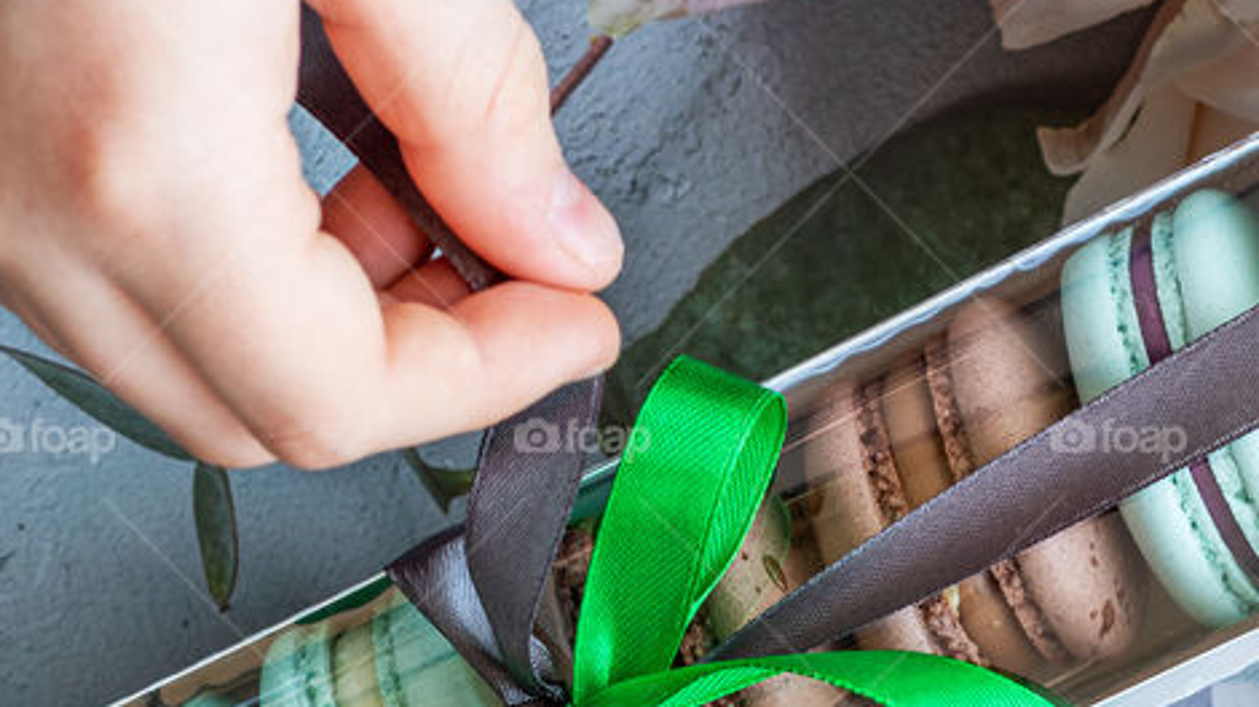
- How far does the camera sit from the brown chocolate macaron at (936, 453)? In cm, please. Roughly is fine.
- about 30 centimeters
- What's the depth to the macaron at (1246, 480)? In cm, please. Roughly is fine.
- about 29 centimeters
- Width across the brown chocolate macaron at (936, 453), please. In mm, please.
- about 40 millimeters
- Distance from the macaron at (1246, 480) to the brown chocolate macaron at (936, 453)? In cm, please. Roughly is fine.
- about 4 centimeters
